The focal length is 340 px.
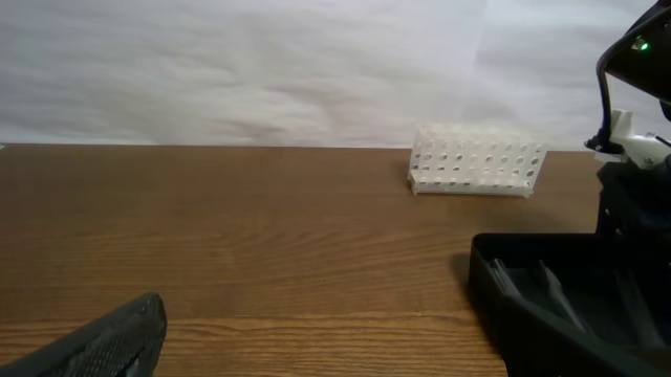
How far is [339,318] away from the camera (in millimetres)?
305

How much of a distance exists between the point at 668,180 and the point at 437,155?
0.241 metres

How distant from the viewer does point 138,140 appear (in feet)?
2.077

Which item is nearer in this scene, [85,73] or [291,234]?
[291,234]

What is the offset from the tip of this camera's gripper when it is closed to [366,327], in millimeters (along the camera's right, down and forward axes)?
(33, 85, 201)

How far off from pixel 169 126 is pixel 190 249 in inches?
13.19

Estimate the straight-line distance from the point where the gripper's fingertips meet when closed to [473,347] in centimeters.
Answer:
24.3

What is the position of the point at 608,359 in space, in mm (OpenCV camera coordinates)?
(53, 32, 63)

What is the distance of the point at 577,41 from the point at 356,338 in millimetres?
613

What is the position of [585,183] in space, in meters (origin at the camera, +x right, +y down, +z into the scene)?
(0.421, -0.010, 0.552)

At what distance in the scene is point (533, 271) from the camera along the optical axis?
1.180 ft

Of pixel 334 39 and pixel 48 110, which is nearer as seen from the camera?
pixel 334 39

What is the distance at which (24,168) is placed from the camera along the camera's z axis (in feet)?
1.749

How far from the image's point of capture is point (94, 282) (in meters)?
0.331

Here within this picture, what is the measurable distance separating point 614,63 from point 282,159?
449 mm

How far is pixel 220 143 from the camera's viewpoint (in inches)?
25.17

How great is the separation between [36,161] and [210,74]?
0.317 meters

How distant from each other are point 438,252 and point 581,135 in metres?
0.488

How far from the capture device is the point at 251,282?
0.339 m

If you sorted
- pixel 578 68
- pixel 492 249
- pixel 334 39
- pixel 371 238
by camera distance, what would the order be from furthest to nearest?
pixel 578 68
pixel 334 39
pixel 371 238
pixel 492 249

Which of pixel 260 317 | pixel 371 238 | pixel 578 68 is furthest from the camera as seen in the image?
pixel 578 68

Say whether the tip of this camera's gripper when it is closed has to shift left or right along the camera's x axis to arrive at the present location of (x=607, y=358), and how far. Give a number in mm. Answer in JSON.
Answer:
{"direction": "right", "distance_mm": 53}

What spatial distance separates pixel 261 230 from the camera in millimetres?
413

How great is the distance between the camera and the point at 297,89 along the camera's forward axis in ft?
1.935

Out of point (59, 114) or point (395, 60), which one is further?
point (59, 114)

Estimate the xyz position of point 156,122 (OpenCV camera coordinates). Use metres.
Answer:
(-0.315, -0.124, 0.617)

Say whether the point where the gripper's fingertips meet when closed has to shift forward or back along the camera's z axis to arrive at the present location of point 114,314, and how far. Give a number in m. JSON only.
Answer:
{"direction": "back", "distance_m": 0.018}
